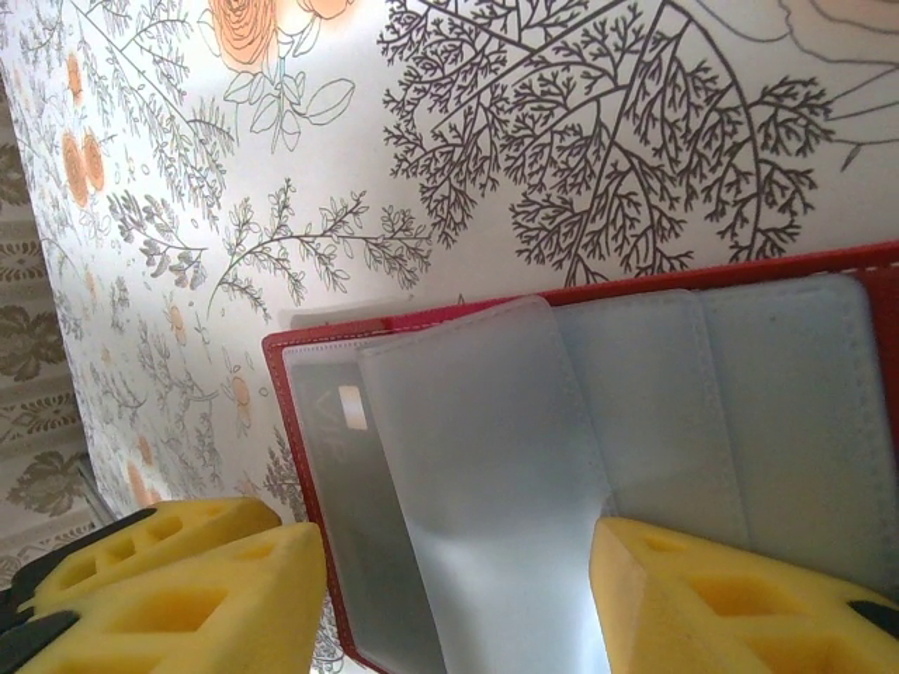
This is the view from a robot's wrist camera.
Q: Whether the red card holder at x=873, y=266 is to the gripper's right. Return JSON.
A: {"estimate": true}
